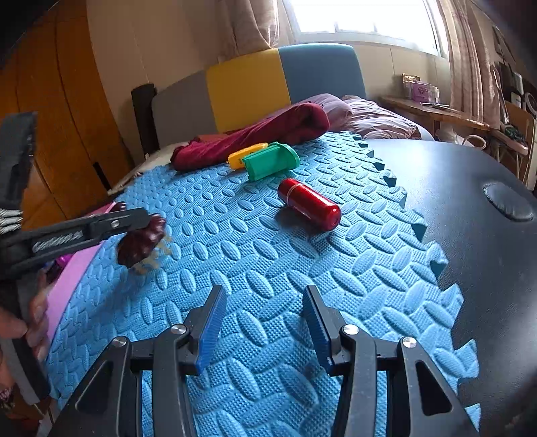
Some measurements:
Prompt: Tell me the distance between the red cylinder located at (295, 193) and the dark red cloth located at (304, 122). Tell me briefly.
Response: About 21 cm.

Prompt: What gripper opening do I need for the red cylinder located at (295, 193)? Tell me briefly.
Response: I'd say 2 cm.

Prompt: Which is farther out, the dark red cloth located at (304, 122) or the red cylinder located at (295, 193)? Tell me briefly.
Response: The dark red cloth, by depth.

